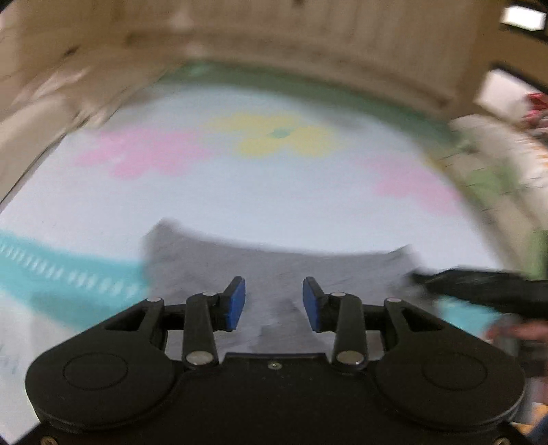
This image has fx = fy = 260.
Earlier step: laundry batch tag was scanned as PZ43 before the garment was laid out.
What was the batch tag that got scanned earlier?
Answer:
The scanned batch tag was PZ43.
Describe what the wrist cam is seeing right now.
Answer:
A grey garment is laid out on a pale bed sheet with pink and yellow flower prints and teal areas. A black gripper with blue-tipped fingers is in the foreground, and another dark gripper reaches in from the right. A wooden bed frame runs along the back, and the scene is blurry.
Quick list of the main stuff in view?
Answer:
Grey garment, floral sheet, wooden bed frame, two black grippers
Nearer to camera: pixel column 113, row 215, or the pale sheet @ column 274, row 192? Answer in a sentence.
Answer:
Pixel column 113, row 215 and the pale sheet @ column 274, row 192 differ in depth, and the closer of them is pixel column 113, row 215.
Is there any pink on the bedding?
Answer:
Yes, the sheet has pink flower shapes on it.
